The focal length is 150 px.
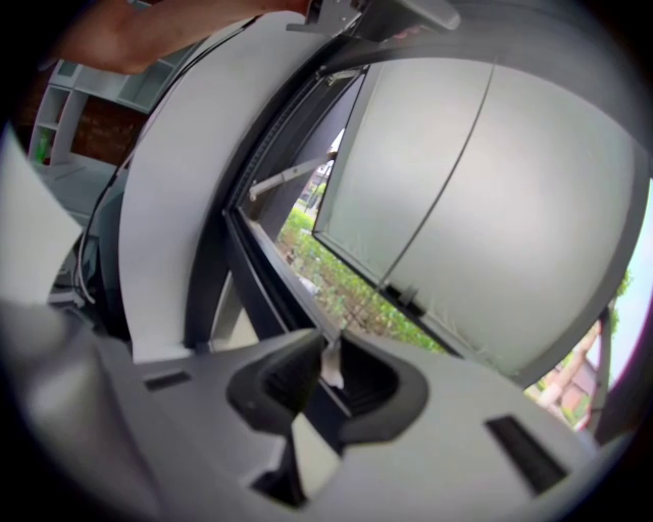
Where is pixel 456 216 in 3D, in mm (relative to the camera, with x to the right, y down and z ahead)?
(288, -91, 285)

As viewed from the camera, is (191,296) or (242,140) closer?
(242,140)

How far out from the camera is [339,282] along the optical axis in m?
1.841

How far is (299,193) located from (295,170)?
5.62 inches

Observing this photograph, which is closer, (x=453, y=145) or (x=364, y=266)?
(x=453, y=145)

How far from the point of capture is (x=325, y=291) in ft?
6.512

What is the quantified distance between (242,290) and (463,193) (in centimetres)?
49.2

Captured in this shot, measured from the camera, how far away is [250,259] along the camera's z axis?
0.228 meters

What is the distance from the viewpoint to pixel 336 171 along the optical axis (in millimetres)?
482

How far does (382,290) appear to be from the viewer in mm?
405

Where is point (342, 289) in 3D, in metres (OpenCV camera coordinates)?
(0.155, 0.389, 1.821)

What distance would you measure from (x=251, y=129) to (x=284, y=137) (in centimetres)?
9.5

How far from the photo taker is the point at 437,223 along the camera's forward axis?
0.318 meters

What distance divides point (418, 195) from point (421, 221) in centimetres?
6.8

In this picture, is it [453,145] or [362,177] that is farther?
[362,177]

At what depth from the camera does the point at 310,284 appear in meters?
1.999

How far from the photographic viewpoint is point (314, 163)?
43.7 cm
